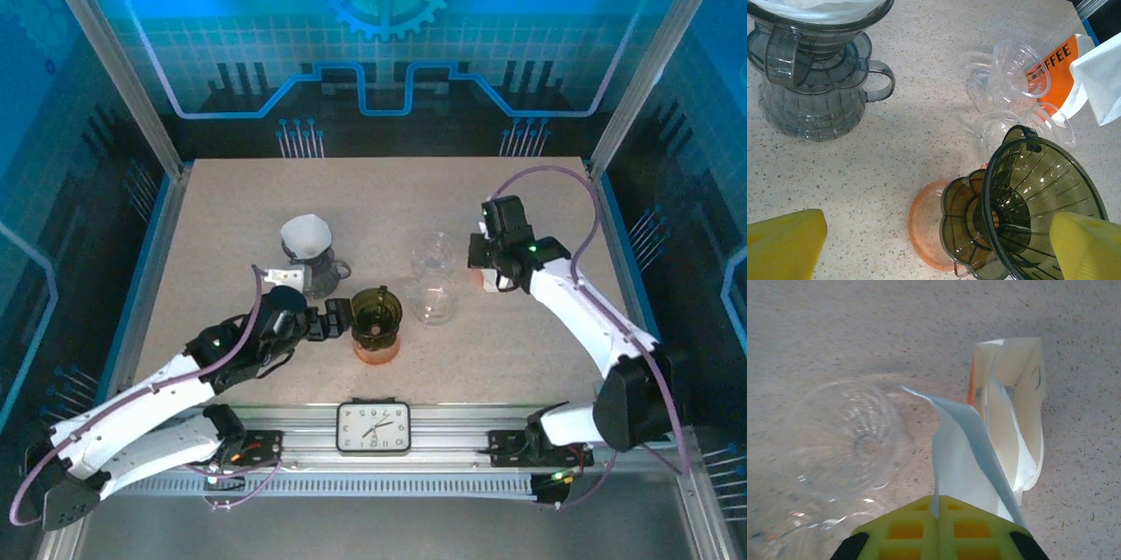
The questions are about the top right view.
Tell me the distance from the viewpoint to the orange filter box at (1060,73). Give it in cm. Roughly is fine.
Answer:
Around 40 cm.
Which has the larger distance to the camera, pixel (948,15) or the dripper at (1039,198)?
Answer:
Looks like pixel (948,15).
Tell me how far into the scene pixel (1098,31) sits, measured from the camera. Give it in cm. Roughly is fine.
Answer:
Maybe 71 cm.
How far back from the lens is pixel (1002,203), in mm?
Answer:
I'd say 205 mm.
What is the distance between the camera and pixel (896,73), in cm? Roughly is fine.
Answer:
About 34 cm.
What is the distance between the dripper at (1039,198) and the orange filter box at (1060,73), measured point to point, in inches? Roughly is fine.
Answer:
It's about 12 in.
